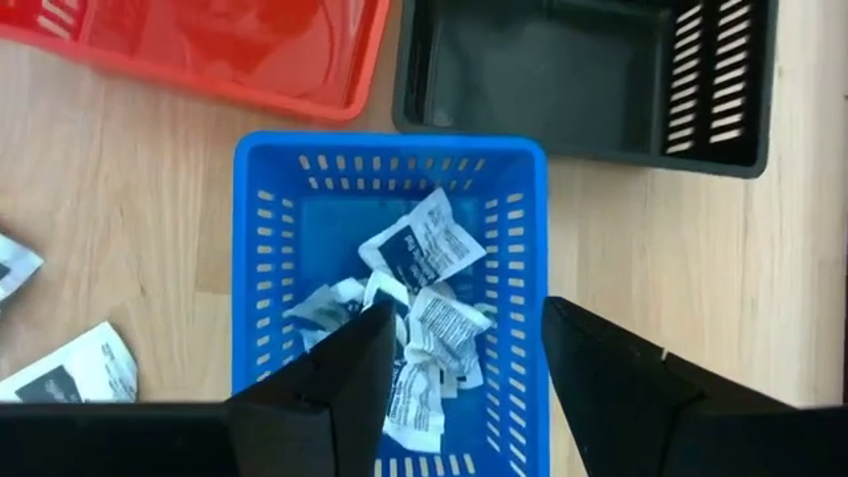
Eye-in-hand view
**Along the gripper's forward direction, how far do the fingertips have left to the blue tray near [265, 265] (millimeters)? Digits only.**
57

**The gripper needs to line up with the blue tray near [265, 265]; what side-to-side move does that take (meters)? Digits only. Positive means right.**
-0.073

